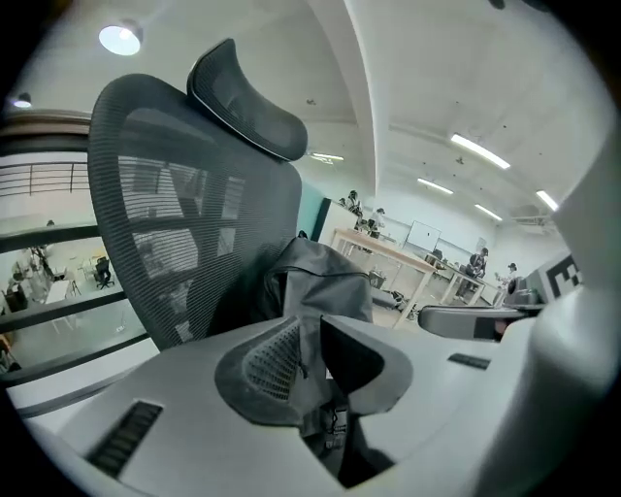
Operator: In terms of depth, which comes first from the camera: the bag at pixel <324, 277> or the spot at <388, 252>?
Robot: Pretty sure it's the bag at pixel <324, 277>.
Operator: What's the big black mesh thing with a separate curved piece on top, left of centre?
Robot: It's the back of an office chair with a headrest.
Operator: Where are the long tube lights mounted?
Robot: on the ceiling
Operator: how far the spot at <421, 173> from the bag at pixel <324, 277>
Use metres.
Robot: They're about 5.476 m apart.
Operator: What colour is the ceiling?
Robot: white
